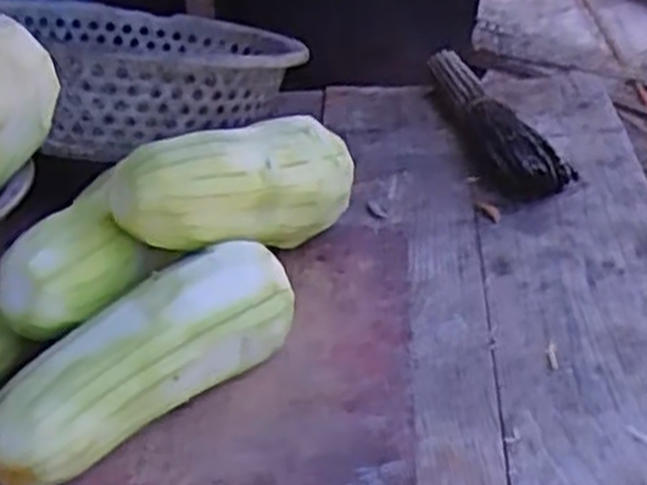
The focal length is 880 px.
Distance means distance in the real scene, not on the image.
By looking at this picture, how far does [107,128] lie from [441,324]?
0.974 ft

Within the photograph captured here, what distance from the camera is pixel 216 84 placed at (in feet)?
2.278

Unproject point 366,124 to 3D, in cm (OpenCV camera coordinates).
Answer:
(4.8, -13.3, 100.8)

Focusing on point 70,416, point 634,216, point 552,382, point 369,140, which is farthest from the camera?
point 369,140

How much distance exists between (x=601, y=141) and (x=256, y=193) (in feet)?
1.635

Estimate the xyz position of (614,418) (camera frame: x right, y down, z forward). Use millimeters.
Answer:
(181, 110, 560)

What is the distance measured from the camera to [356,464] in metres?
0.488

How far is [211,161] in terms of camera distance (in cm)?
52.6

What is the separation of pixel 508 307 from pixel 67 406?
35.7cm

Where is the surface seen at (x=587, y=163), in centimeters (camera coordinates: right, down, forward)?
(25.6, -7.6, 87.5)

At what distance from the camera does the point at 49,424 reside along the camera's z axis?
42.3cm

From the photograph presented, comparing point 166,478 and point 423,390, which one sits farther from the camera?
point 423,390

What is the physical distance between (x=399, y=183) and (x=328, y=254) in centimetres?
18.5

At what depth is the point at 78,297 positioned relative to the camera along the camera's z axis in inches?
19.02

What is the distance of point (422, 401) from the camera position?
0.560 m

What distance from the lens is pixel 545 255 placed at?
0.742 metres

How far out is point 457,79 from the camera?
1.014 metres

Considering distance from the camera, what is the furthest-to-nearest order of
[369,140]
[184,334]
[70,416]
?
[369,140] → [184,334] → [70,416]

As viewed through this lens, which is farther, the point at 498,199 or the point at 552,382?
the point at 498,199

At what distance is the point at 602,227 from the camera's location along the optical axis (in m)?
0.777

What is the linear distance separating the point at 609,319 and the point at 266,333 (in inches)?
10.73

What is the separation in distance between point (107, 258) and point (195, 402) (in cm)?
9.8

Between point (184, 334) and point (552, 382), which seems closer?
point (184, 334)
